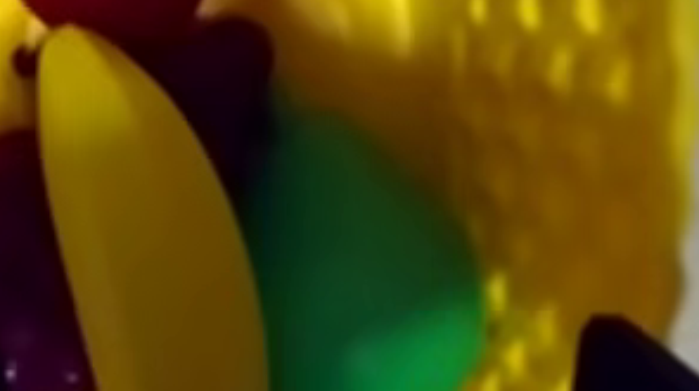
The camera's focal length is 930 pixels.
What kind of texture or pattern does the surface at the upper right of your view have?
Rows of small bumps or gaps, like a weave
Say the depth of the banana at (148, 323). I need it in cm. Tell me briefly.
The camera is 17 centimetres from the banana at (148, 323).
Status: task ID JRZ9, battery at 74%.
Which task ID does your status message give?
JRZ9
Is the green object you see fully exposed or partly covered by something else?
It is partly covered by the object in front of it on the left.
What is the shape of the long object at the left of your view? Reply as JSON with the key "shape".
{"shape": "elongated with a tapered, rounded top end"}
